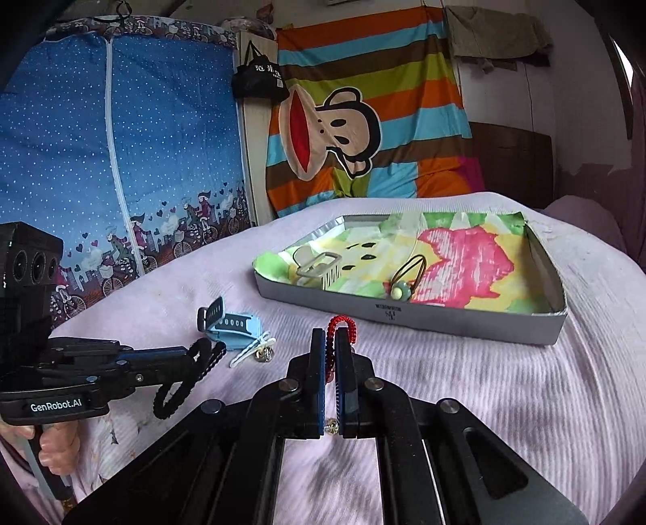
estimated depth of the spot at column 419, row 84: 44.8 inches
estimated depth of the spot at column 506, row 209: 15.3 inches
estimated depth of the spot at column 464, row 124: 45.0 inches
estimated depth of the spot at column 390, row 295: 10.3 inches
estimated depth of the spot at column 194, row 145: 35.9 inches
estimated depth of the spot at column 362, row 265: 13.2 inches
